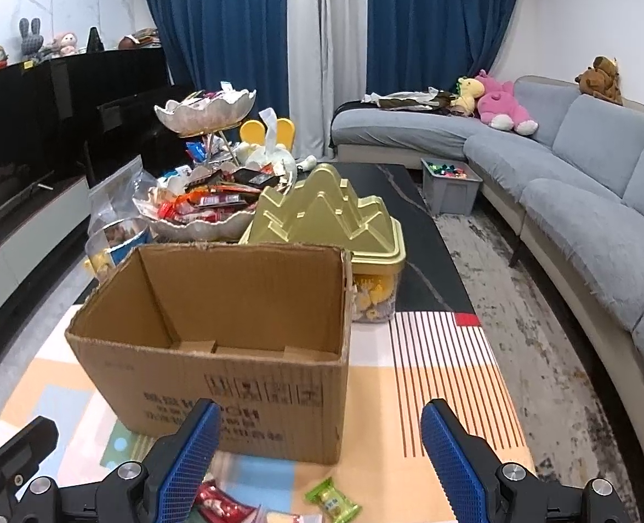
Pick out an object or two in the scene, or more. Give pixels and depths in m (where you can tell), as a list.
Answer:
- grey sofa (618,196)
- light green candy (333,503): 0.235 m
- gold mountain-shaped tin (328,224): 0.393 m

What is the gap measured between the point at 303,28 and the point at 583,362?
102.02 inches

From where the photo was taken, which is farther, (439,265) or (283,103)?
(283,103)

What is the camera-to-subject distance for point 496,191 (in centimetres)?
140.4

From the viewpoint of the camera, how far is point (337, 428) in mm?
236

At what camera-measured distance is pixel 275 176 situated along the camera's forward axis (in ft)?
1.86

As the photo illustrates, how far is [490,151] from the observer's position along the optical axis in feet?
4.57

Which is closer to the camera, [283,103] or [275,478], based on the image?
[275,478]

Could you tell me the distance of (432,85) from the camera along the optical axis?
2329 millimetres

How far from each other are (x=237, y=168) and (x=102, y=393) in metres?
0.54

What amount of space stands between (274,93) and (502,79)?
6.037ft

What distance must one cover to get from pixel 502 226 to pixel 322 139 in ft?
5.05

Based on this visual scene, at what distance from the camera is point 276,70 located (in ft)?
7.41

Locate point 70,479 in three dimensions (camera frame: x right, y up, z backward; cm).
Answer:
(-28.3, -22.7, -23.6)

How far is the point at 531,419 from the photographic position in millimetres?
687

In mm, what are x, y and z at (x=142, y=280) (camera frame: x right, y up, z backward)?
(-204, -16, -347)

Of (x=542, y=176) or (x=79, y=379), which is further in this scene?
(x=542, y=176)

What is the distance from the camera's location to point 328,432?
9.30 inches
